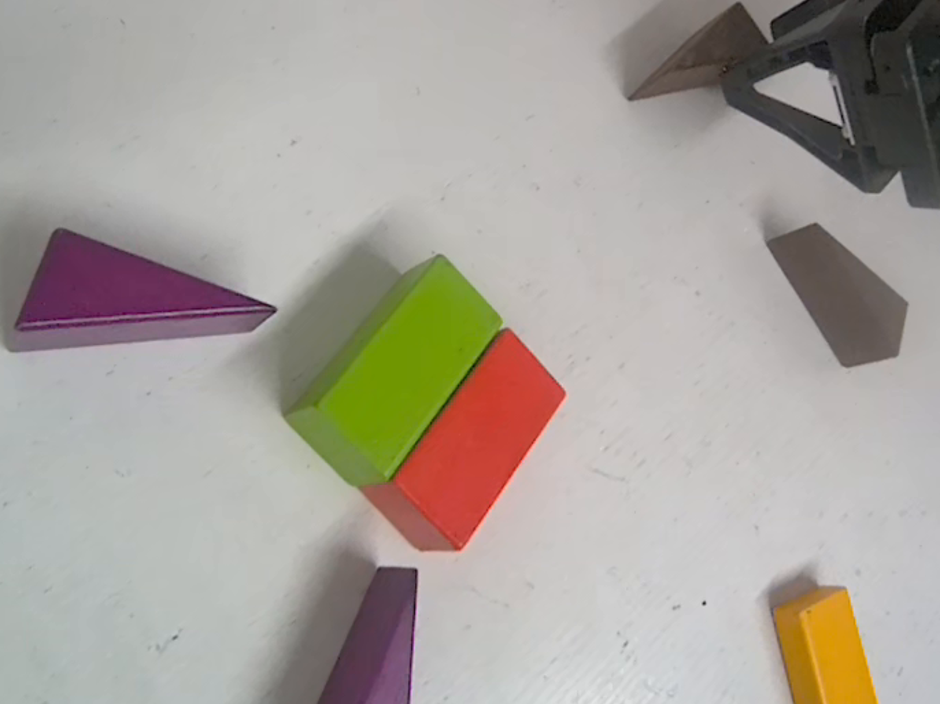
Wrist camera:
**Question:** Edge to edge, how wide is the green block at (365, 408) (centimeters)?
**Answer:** 3.2 cm

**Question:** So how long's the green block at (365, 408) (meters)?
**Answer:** 0.064 m

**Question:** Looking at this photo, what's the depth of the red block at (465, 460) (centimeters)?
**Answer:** 27.2 cm

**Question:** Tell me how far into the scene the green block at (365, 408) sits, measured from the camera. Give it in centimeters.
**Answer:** 26.1 cm

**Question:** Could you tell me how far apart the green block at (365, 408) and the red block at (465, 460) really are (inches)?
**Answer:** 1.3 in

